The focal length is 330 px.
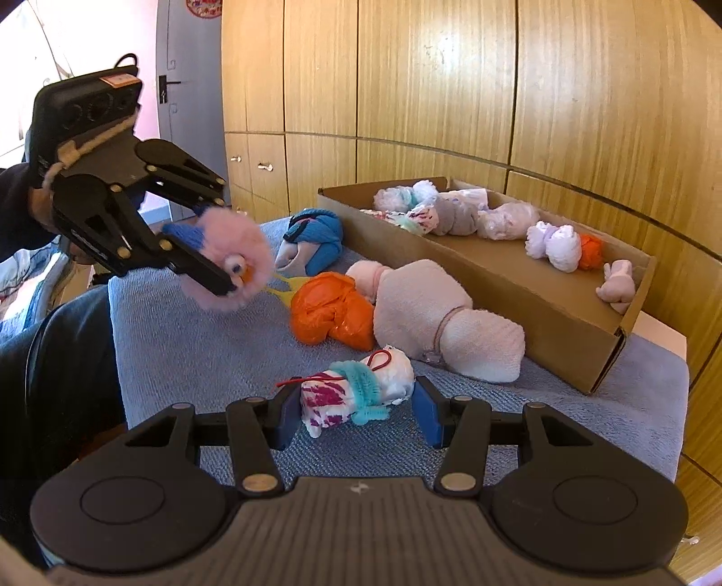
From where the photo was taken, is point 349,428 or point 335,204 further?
point 335,204

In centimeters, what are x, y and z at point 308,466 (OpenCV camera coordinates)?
(-2.1, 6.6, 12.6)

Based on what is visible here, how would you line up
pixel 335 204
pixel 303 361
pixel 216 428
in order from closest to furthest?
pixel 216 428
pixel 303 361
pixel 335 204

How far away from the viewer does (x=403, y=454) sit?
13.4cm

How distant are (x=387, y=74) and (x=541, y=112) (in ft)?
0.872

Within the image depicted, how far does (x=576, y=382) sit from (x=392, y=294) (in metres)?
0.117

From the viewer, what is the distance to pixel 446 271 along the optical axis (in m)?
0.216

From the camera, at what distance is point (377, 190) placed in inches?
14.15

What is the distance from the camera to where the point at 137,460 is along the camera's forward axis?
54 mm

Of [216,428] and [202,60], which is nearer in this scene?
[216,428]

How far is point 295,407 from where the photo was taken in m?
0.105

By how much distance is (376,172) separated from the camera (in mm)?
547

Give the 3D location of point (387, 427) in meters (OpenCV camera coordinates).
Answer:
(0.013, 0.055, 0.144)

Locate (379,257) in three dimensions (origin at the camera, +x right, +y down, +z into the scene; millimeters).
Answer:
(16, -38, 272)

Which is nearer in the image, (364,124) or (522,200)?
(522,200)

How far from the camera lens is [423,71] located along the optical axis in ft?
1.272

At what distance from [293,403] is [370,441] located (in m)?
0.052

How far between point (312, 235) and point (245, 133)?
965 mm

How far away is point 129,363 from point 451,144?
0.436 metres

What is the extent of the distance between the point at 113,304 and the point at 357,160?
0.478m

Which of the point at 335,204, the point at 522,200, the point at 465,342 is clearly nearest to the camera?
the point at 465,342

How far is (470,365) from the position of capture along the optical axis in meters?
0.161

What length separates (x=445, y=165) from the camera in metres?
0.426
